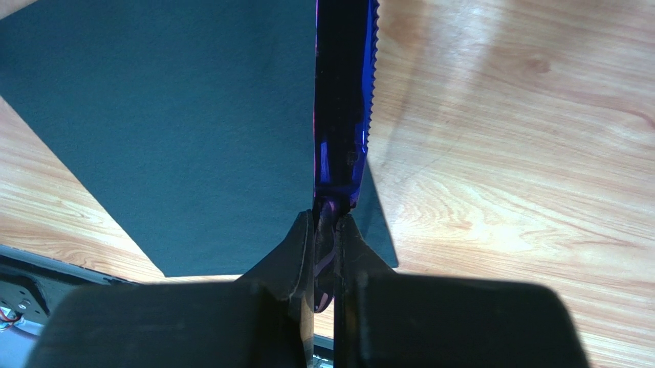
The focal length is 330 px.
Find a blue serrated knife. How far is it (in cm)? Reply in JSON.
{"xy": [346, 17], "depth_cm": 9.8}
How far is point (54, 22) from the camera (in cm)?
15.7
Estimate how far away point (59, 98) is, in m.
0.185
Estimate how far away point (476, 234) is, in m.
0.186
